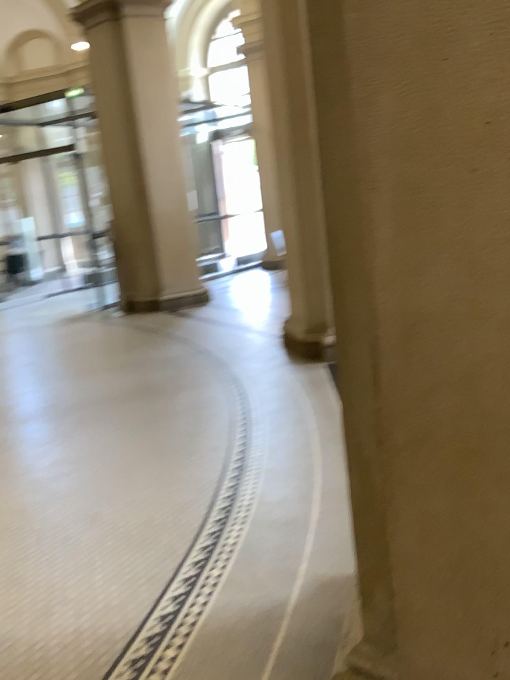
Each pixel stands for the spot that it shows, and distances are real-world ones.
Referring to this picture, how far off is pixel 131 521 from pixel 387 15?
2674 millimetres

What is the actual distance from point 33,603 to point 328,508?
132 cm

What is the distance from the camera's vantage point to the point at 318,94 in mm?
1556

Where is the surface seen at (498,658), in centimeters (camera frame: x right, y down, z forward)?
(49, 63, 140)

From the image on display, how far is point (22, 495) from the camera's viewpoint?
3.80 metres

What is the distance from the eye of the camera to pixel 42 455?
4.38 meters

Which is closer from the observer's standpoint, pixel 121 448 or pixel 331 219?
pixel 331 219

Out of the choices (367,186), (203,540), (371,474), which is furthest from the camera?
(203,540)

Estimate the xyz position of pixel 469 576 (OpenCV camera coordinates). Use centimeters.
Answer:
(42, 47, 140)

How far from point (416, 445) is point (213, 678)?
1218 mm

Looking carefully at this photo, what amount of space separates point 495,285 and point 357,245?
27cm

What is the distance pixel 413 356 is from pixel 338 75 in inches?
22.9

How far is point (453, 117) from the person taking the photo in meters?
1.22

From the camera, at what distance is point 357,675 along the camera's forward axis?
179cm

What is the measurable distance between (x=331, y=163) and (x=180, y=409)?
3.60 meters

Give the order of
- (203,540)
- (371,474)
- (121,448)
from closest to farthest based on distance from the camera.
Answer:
1. (371,474)
2. (203,540)
3. (121,448)

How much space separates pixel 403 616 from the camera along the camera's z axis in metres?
1.49

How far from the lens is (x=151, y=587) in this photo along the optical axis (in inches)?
107

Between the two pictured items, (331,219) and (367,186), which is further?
(331,219)

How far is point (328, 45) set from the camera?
1466 mm

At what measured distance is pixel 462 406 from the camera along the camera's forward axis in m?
1.32

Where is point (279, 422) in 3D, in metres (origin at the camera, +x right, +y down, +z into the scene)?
(0.15, 0.53, 4.48)

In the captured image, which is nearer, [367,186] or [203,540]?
[367,186]
